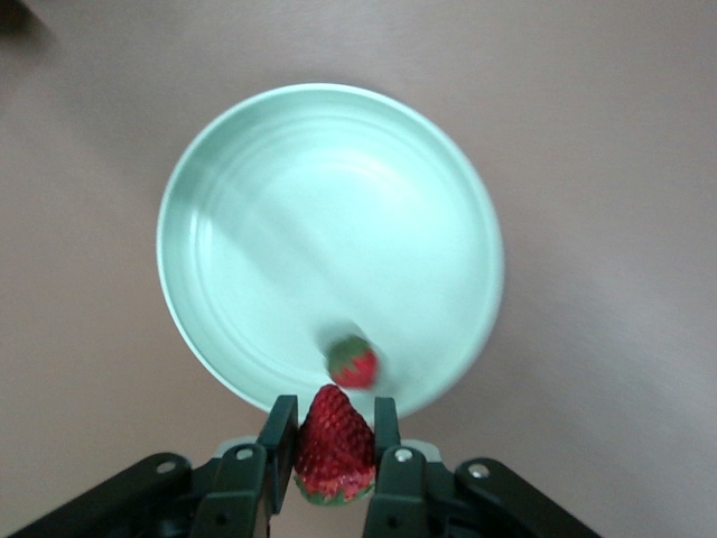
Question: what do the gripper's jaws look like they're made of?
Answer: black plastic or metal

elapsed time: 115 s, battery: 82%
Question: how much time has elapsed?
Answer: 115 seconds have elapsed.

Question: What's the depth of the pale green plate @ [225, 181] in this frame? Answer in a sentence.
Answer: The depth is 0.257 metres.

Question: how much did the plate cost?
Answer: can't tell from a photo

Question: distance between the pale green plate @ [225, 181] and the strawberry @ [332, 460]? Tell me briefly.
Answer: Looks like 0.180 metres.

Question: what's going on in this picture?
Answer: a black gripper is holding a strawberry near the edge of a pale green plate that has another strawberry on it.

